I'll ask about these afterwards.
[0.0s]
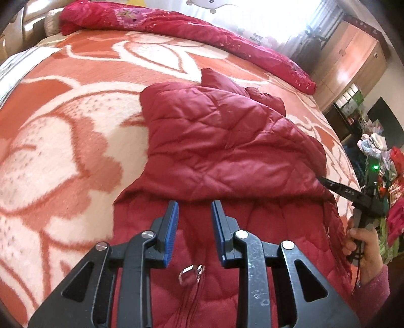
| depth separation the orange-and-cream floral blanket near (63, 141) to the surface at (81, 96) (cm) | 5.2 |
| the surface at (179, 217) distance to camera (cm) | 15.7 |
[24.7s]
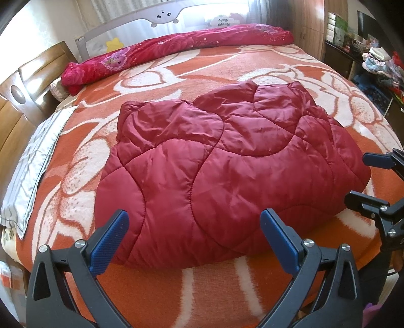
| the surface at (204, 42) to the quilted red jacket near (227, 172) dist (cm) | 97.9 |
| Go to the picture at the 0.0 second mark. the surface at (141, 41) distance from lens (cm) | 44.6 |
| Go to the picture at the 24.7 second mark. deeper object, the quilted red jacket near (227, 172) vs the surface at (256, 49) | surface at (256, 49) |
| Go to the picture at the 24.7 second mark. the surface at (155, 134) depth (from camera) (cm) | 25.5 |
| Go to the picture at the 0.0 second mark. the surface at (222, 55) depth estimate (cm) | 59.6 |
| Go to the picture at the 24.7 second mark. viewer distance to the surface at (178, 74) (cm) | 58.7 |
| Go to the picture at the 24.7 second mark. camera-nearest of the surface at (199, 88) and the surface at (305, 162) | surface at (305, 162) |
